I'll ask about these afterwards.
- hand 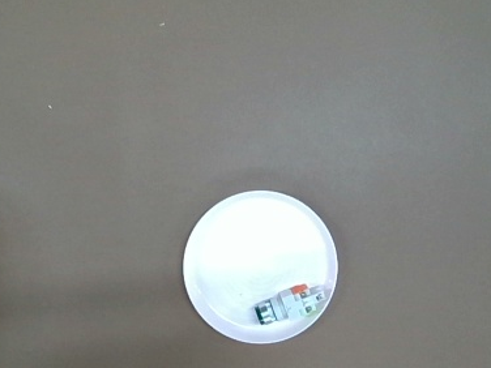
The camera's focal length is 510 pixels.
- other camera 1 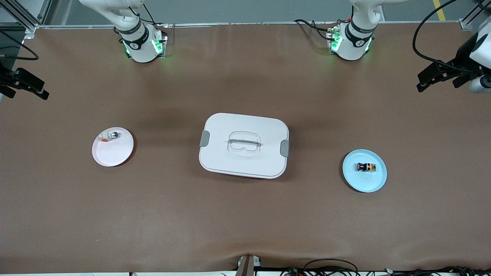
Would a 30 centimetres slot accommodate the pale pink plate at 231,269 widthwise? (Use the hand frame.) Yes
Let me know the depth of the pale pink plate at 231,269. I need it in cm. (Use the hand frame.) 62.3 centimetres, roughly.
